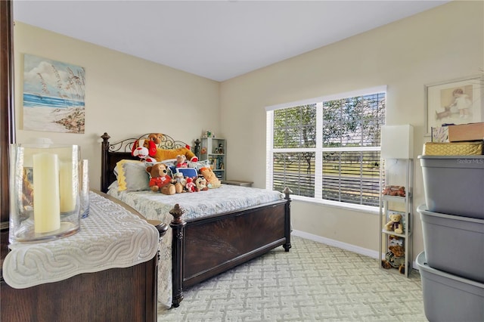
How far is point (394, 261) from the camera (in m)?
2.492
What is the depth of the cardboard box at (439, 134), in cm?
193.4
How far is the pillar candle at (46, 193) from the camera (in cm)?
54.9
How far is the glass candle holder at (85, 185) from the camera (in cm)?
80.8
